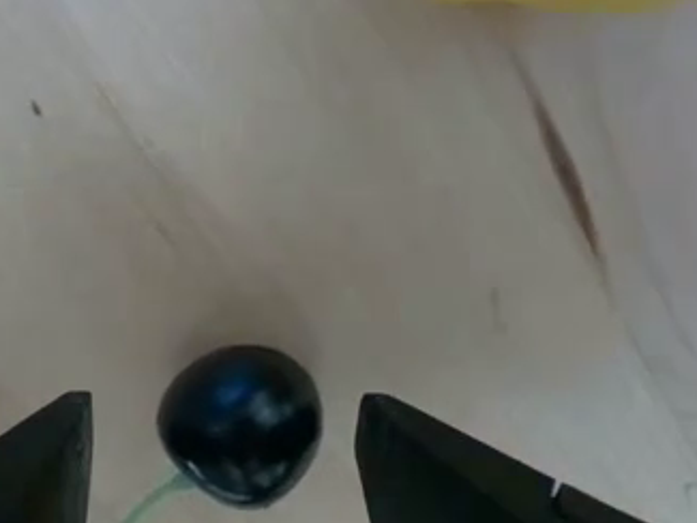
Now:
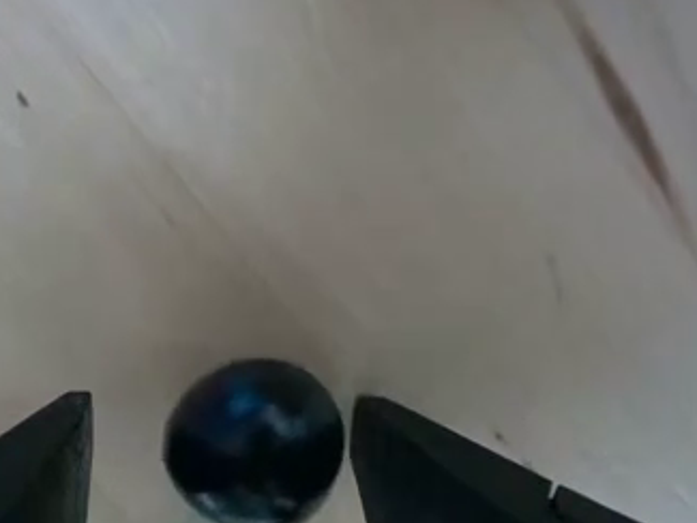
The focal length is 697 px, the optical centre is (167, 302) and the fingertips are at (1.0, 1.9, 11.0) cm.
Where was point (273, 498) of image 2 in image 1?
[252, 475]
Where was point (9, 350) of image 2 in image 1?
out of view
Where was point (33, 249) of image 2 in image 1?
[30, 243]
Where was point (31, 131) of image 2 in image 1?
[40, 138]
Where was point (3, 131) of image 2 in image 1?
[13, 136]
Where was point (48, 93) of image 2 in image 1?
[61, 106]
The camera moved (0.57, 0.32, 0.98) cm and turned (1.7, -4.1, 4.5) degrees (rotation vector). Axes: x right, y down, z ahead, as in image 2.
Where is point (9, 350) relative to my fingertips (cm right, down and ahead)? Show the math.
In image 1: out of view, so can't triangulate
Estimated depth ≈ 11.1 cm
Right of the camera = (x - centre x) * depth / focal length = (9 - 167) * 11.1 / 697 = -2.5 cm
Down from the camera = (y - centre y) * depth / focal length = (350 - 302) * 11.1 / 697 = 0.8 cm
From the fingertips = (right, down, depth) - fingertips = (-2.5, 0.8, 11.1) - (1.0, 1.9, 11.0) = (-3.5, -1.1, 0.1) cm
Between the fingers? maybe
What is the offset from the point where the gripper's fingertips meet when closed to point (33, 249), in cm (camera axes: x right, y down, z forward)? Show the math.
In image 1: (30, 243)
Lens distortion: small
Corrected for the turn = (30, 243) rotated by (-1.7, 4.1, -4.5) degrees = (78, 273)
Disparity in x = 78 - 33 = 45 px
Pixels from centre = 78 - 167 = -89 px
Depth = (focal length * move right - pixels from centre * move ahead) / disparity = (697 * 0.57 - (-89) * 0.98) / 45 = (397.29 - (-87.22)) / 45 = 484.51 / 45 = 10.8 cm
Right of the camera = (x - centre x) * depth / focal length = (33 - 167) * 10.8 / 697 = -2.1 cm
Down from the camera = (y - centre y) * depth / focal length = (249 - 302) * 10.8 / 697 = -0.8 cm
From the fingertips = (right, down, depth) - fingertips = (-2.1, -0.8, 10.8) - (1.0, 1.9, 11.0) = (-3.1, -2.7, -0.2) cm
Between the fingers? no
